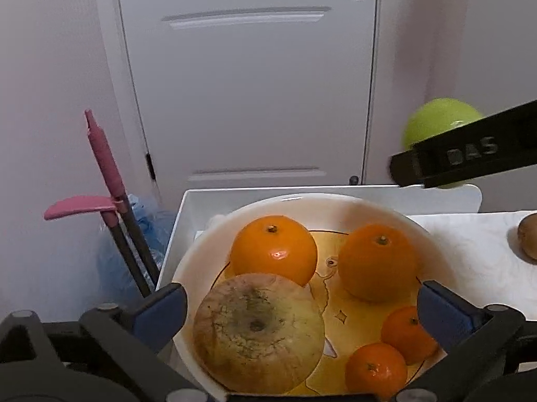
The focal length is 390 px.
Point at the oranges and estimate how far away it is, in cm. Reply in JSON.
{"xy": [274, 250], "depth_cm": 24.8}
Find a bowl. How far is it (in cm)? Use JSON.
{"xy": [433, 250], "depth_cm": 27.1}
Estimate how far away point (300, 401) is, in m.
0.062
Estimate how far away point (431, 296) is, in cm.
12.8
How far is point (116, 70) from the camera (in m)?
1.044
